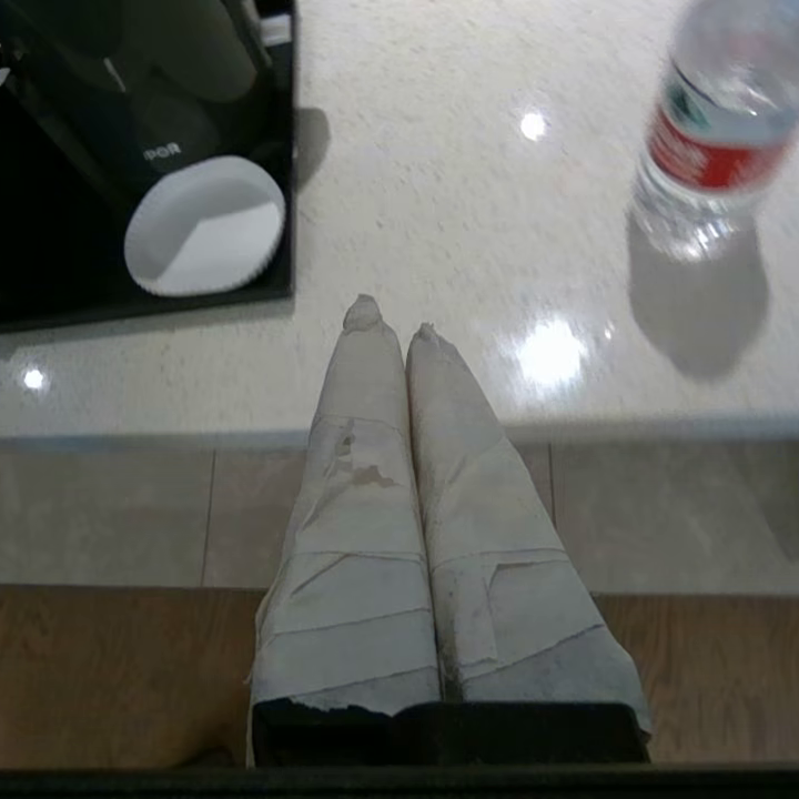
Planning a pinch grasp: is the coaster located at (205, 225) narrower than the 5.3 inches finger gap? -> yes
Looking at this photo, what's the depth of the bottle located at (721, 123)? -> ~11.3 inches
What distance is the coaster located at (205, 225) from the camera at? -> ~17.7 inches
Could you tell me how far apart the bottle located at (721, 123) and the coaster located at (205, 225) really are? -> ~11.4 inches
